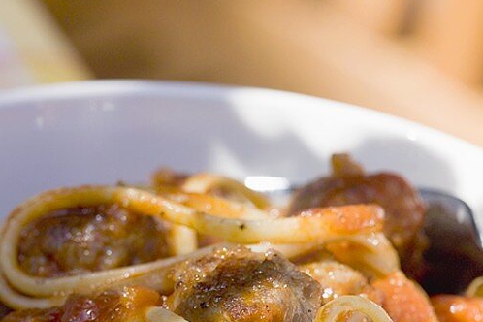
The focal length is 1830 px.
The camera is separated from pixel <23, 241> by 39.0 cm.
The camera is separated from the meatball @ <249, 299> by 34.5 cm.
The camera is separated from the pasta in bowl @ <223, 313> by 34.7 cm.
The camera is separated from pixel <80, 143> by 44.1 cm.
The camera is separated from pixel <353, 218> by 38.2 cm.
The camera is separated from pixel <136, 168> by 45.0 cm.
